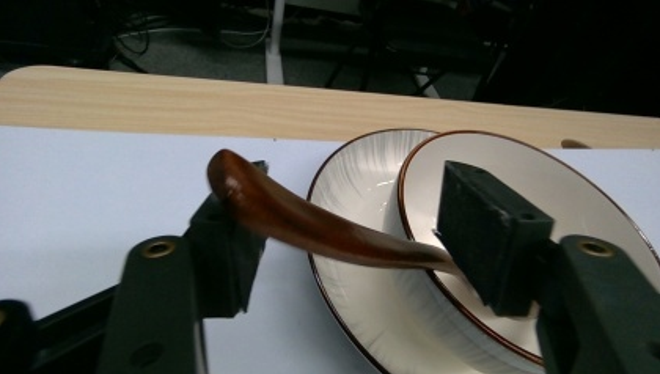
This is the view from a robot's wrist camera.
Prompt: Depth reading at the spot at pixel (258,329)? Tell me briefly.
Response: Maybe 15.8 cm.

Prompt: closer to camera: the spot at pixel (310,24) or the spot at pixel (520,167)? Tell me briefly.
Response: Looks like the spot at pixel (520,167).

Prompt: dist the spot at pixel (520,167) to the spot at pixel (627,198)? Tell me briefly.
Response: Estimated: 20.8 cm.

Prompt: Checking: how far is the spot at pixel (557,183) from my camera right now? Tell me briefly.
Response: The camera is 17.3 cm from the spot at pixel (557,183).

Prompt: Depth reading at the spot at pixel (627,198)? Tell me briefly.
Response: About 30.0 cm from the camera.

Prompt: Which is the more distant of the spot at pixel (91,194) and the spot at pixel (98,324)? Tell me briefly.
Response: The spot at pixel (91,194), it's more distant.

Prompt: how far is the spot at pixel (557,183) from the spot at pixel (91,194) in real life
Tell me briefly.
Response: It's about 24.6 cm.

